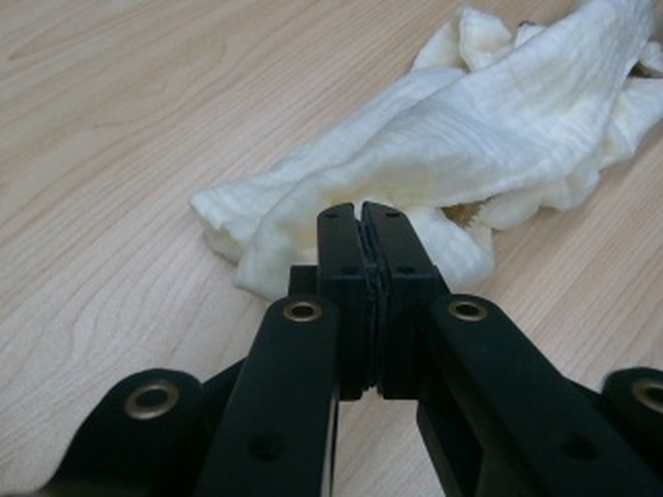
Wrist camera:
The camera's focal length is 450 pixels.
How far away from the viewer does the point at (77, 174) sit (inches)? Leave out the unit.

7.5

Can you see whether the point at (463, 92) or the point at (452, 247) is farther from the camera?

point at (463, 92)

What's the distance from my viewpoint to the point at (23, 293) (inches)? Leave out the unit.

6.5

